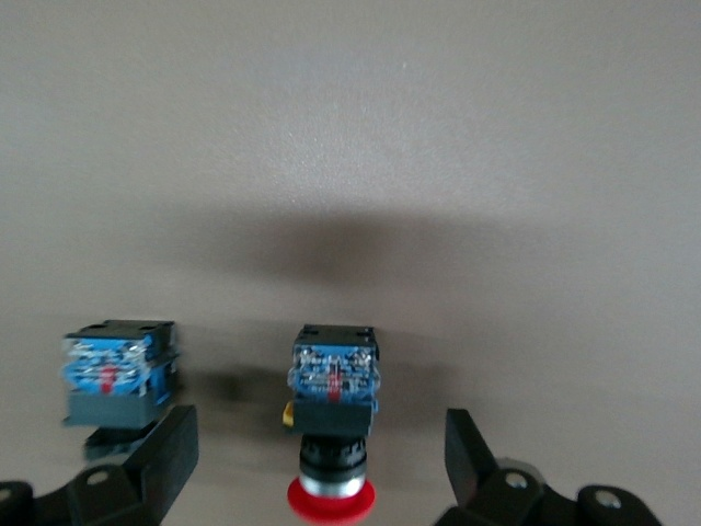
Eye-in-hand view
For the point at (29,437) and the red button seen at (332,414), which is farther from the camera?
It would be the point at (29,437).
